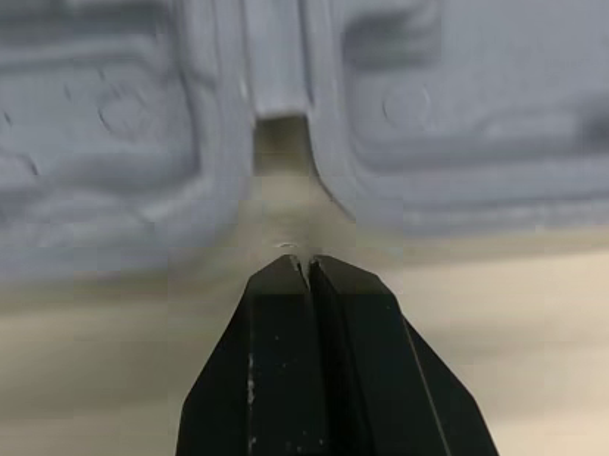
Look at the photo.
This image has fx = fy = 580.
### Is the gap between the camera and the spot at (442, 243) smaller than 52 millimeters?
No

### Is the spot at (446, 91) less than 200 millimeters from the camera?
Yes

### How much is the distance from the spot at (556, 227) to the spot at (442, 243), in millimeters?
22

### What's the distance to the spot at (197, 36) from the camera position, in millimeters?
74

